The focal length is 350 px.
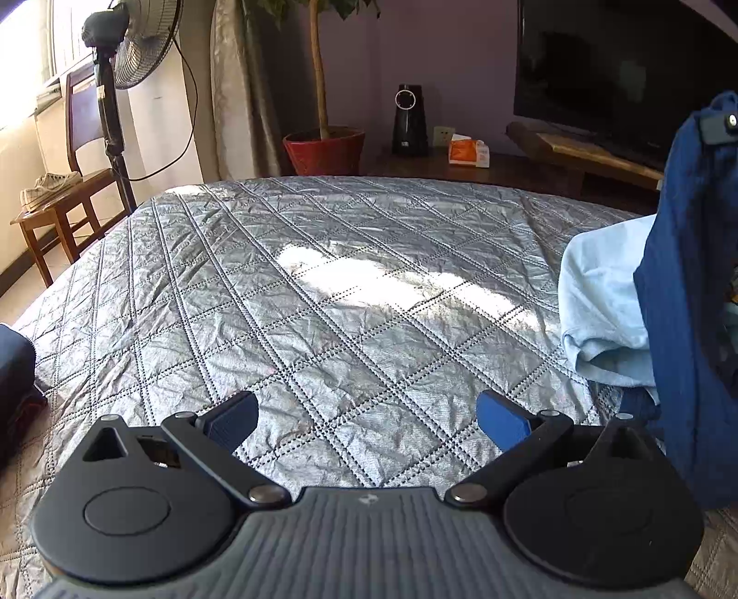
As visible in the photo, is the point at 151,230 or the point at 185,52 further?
the point at 185,52

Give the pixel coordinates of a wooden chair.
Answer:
(64, 205)

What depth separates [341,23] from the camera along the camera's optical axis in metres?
0.95

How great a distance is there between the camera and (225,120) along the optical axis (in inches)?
36.44

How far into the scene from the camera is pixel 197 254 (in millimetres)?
357

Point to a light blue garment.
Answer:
(604, 303)

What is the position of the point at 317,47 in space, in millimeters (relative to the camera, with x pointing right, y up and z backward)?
(-140, 752, -752)

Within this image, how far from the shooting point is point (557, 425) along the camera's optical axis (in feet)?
0.28

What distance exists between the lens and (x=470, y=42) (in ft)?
3.07

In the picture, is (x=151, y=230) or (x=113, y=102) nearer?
(x=151, y=230)

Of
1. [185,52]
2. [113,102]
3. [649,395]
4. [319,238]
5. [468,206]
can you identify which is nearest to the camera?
[649,395]

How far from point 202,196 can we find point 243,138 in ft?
2.02

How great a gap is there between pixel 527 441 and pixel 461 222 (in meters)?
0.35

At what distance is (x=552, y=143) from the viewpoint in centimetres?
78.3

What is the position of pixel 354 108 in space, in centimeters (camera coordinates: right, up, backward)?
(-4.9, 80.0, -117.2)

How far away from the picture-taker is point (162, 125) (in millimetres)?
865

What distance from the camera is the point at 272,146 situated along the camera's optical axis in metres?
1.01

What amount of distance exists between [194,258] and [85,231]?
4.636ft

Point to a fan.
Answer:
(134, 46)

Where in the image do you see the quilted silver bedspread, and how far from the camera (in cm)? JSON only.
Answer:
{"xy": [322, 286], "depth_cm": 29.9}

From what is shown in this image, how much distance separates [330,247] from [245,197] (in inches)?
7.88
